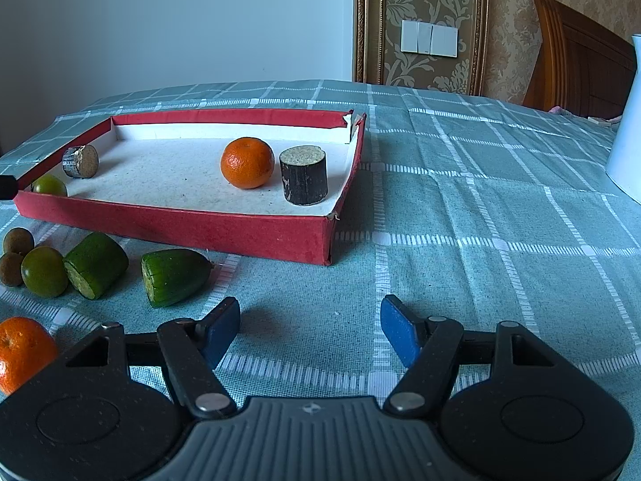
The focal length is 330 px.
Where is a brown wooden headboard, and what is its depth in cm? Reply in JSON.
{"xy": [576, 78], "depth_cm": 76.9}
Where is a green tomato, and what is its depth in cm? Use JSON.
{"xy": [47, 184], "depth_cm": 22.6}
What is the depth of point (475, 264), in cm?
19.4
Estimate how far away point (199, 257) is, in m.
0.176
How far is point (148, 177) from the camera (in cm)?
28.7
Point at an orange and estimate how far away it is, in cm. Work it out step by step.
Position in the image: (248, 158)
Opposite edges: (247, 137), (247, 188)
Span in pixels = 188 − 137 = 51 px
Physical span ≈ 4.2 cm
Depth = focal length × physical span / span in pixels = 330 × 4.2 / 51 = 27.2 cm
